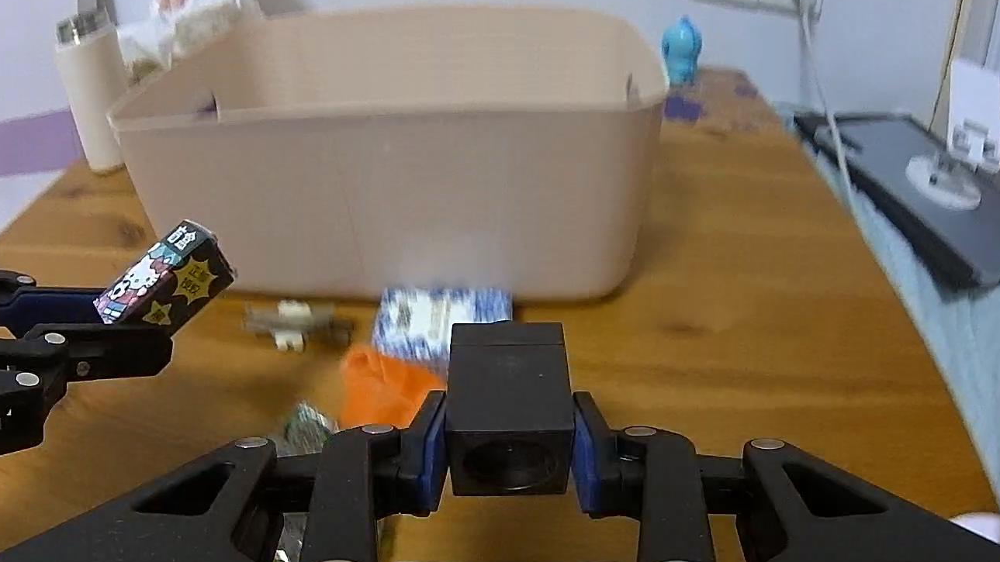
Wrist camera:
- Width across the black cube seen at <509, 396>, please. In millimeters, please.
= 29
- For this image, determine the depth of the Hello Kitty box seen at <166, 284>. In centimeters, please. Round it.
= 18
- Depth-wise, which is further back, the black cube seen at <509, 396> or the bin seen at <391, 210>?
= bin
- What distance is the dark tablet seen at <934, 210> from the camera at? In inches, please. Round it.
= 19
